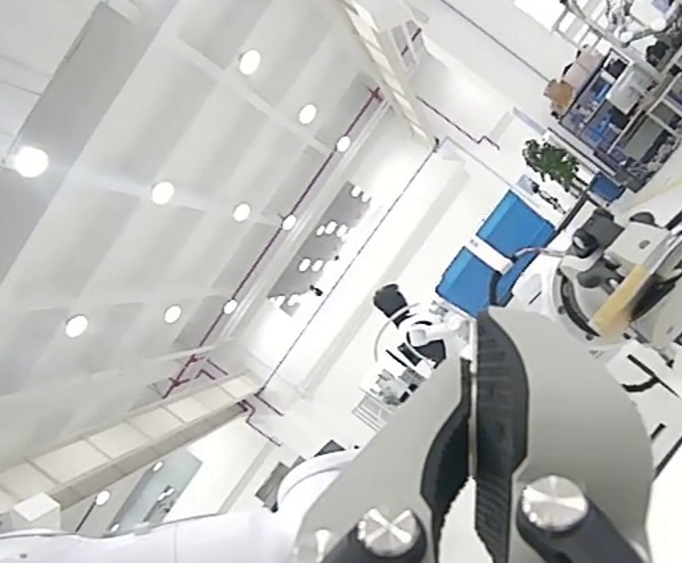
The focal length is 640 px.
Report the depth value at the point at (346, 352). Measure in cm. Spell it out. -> seven hundred seven centimetres
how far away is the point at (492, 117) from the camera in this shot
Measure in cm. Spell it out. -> six hundred eighty-two centimetres
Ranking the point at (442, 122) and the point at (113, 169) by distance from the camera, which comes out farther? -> the point at (442, 122)
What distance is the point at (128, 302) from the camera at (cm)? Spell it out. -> six hundred one centimetres
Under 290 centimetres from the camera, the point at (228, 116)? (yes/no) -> no
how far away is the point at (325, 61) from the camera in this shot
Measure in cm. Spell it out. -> six hundred twenty-nine centimetres
